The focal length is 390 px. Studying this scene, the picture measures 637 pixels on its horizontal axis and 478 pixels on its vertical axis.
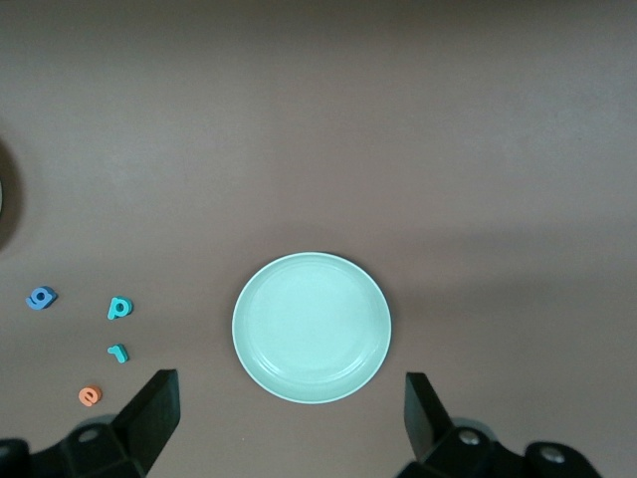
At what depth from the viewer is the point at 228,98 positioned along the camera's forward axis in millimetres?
465

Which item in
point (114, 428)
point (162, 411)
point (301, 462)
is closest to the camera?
point (114, 428)

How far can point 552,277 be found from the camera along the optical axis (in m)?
0.491

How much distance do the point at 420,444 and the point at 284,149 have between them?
39.8 cm

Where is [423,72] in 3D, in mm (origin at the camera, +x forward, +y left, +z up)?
(458, -123, 201)

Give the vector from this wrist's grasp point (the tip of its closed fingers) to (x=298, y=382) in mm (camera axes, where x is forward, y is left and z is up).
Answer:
(345, 19, -129)

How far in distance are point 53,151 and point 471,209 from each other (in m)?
0.528

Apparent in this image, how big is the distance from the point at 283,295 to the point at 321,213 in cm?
11.6

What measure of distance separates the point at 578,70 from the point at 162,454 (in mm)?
736

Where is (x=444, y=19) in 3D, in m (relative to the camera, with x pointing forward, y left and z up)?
(0.449, -0.145, 0.260)

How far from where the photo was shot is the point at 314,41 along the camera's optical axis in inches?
17.89

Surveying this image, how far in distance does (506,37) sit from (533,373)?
428mm

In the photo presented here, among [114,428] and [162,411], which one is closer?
[114,428]

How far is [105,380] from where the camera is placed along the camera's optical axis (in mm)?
520

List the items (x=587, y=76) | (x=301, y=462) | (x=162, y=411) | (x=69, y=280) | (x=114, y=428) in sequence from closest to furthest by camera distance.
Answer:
(x=114, y=428) → (x=162, y=411) → (x=587, y=76) → (x=69, y=280) → (x=301, y=462)

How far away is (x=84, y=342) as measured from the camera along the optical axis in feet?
1.681

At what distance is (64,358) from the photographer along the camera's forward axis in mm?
516

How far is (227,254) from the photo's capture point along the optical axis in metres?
0.493

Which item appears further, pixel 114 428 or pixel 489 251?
pixel 489 251

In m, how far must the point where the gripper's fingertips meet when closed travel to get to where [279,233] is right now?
0.334

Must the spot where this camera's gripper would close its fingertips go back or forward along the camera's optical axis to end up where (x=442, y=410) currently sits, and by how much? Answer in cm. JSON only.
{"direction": "back", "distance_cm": 4.5}

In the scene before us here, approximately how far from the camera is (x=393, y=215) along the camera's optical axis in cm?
48.3

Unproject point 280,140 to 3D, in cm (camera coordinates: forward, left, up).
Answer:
(47.2, 5.0, 12.2)

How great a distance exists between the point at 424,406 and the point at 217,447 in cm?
50.8

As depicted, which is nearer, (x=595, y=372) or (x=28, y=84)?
(x=28, y=84)

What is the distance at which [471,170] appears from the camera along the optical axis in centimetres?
47.4

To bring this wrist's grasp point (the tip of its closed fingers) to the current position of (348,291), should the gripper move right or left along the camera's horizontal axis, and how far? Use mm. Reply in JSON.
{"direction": "right", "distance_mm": 46}
